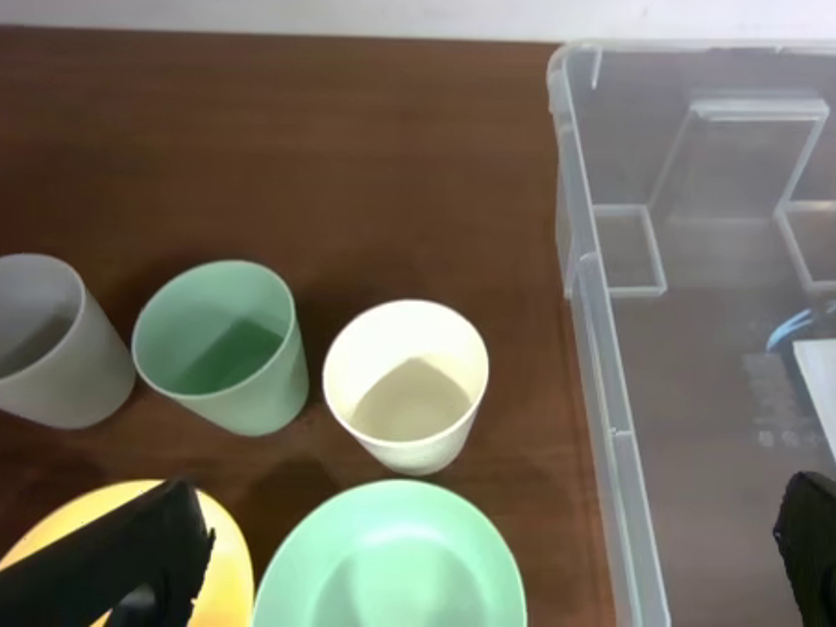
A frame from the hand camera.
For a straight-on approach to the yellow bowl at (228,568), shift the end effector 5.2 inches left and 7.0 inches down.
Measured at the fingertips, my distance to the cream cup at (405,385) is 10.5 inches.
Between the green cup at (224,346) and the grey cup at (17,339), the end-of-arm tool is nearest to the green cup.
To aim the arm at the mint bowl at (391,553), jog it 2.2 inches left and 7.4 inches down.
The fingertips would draw even with the mint bowl at (391,553) after a forward move of 6.0 inches.
Ignoring sideways offset, the yellow bowl at (228,568) is ahead of the fingertips along the tool axis by 5.3 inches.
